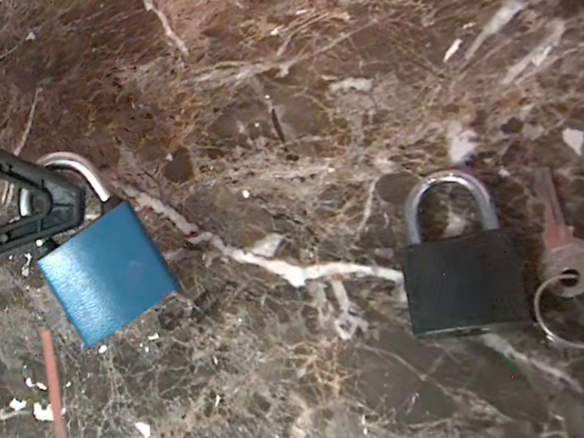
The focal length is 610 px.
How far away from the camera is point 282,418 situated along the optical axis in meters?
0.24

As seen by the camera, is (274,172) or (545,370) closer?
(545,370)

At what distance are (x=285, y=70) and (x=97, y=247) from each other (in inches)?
4.52

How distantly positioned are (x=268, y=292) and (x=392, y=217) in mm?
52

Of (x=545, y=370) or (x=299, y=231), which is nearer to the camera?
(x=545, y=370)

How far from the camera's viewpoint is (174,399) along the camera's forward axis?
258 millimetres

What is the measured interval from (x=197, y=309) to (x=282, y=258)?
4.2 cm

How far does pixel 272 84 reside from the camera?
0.922ft

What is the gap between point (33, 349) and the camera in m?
0.29

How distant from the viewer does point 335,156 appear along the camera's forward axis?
0.26 meters

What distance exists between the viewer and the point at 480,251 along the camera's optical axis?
221mm

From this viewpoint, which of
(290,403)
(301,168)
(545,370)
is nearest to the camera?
(545,370)

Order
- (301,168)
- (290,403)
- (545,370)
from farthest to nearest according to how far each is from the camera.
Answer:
(301,168), (290,403), (545,370)

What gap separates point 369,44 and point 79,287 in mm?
147

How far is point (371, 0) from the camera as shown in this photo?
27.3cm

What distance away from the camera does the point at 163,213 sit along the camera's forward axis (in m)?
0.29

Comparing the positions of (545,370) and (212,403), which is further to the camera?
(212,403)

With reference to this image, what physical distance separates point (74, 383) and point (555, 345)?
0.19 m

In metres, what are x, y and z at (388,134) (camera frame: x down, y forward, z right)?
(-0.029, 0.255, 0.032)

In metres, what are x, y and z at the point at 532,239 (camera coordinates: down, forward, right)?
(0.006, 0.229, 0.069)

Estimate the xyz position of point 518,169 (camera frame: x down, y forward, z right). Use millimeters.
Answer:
(-15, 236, 67)

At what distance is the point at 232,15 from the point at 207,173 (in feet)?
0.24

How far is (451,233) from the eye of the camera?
0.779 ft
